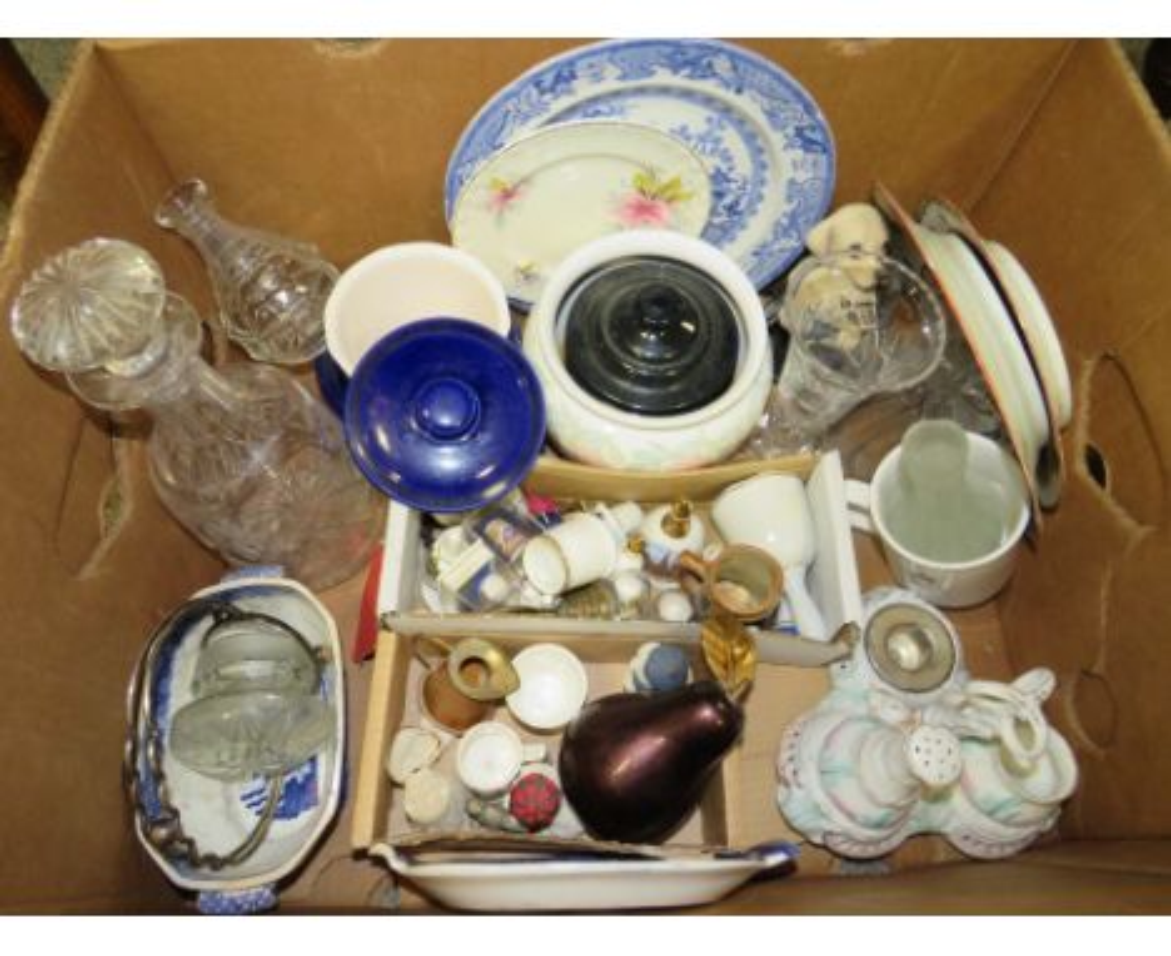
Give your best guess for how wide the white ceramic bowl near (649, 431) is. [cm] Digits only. 16.6
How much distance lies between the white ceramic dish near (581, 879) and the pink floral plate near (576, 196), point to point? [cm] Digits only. 48.9
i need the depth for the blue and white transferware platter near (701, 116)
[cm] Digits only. 102.4
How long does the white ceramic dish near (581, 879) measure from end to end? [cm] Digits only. 23.9
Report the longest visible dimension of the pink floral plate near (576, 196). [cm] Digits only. 18.7
